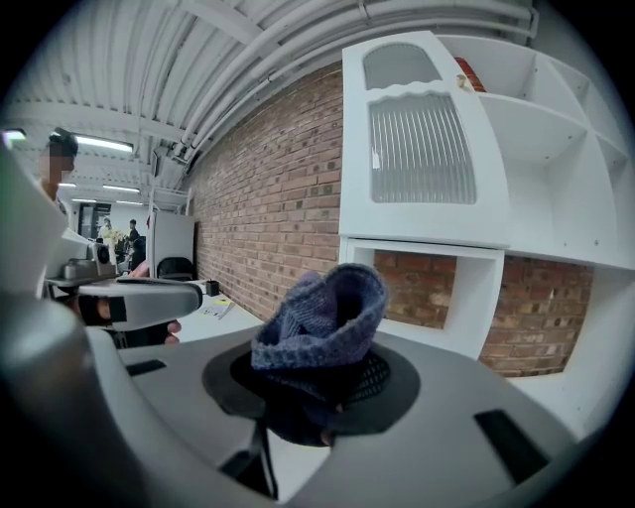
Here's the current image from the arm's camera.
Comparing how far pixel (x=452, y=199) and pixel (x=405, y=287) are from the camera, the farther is pixel (x=405, y=287).
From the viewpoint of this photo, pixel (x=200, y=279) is 1.63 m away.
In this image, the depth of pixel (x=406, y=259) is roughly 0.49 m.
